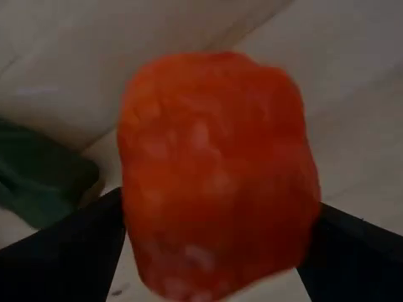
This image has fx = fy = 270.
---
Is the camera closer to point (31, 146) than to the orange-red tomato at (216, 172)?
No

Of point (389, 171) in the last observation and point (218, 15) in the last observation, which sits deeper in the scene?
point (389, 171) in the last observation

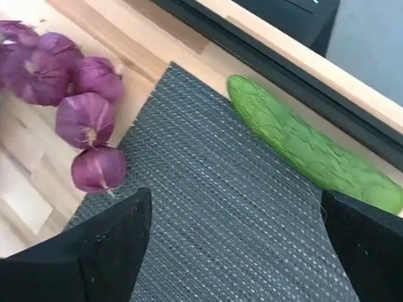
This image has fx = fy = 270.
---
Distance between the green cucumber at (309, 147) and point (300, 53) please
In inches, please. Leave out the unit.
3.6

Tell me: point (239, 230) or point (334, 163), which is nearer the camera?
point (334, 163)

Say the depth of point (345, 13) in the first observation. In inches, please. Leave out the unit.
4.4

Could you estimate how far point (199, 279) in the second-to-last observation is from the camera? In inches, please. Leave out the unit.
2.7

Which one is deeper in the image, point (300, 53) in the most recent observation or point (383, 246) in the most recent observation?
point (300, 53) in the most recent observation

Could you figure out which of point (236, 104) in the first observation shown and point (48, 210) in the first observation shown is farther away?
point (48, 210) in the first observation shown

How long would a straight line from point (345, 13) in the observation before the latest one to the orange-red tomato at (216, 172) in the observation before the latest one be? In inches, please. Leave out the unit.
3.6

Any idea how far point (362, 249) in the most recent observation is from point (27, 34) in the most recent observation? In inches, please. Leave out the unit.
13.4

